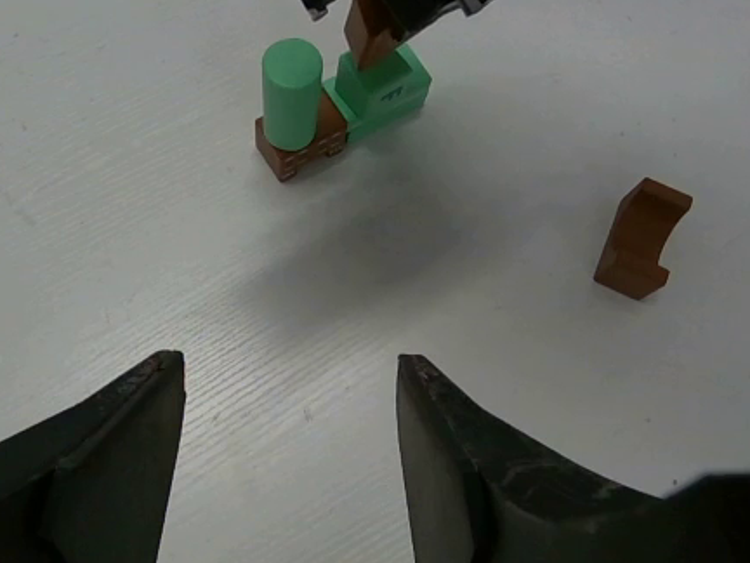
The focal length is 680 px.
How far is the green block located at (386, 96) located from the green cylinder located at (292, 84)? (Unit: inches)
2.8 in
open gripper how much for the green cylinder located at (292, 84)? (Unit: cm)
2.8 cm
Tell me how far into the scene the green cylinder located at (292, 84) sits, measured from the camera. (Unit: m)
0.323 m
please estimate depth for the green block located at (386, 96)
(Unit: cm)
37.3 cm
